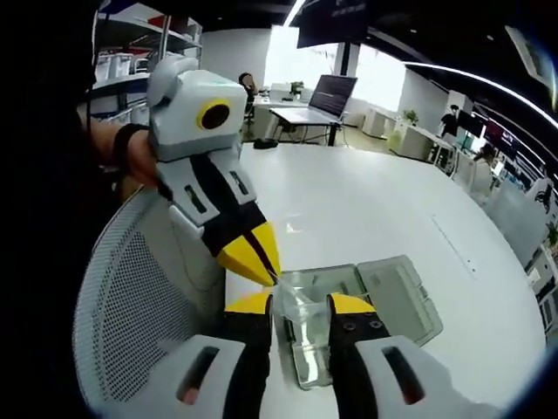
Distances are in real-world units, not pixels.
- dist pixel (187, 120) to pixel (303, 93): 10 ft
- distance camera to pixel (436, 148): 11 ft
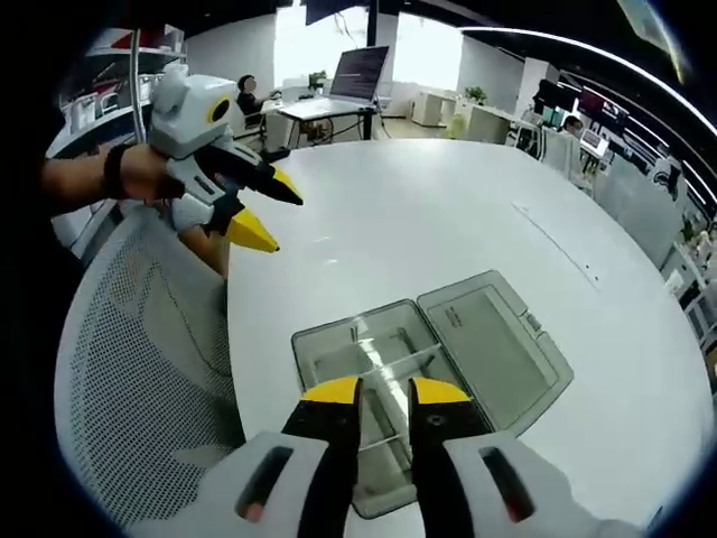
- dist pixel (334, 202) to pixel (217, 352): 1 ft
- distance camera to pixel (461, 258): 1 ft
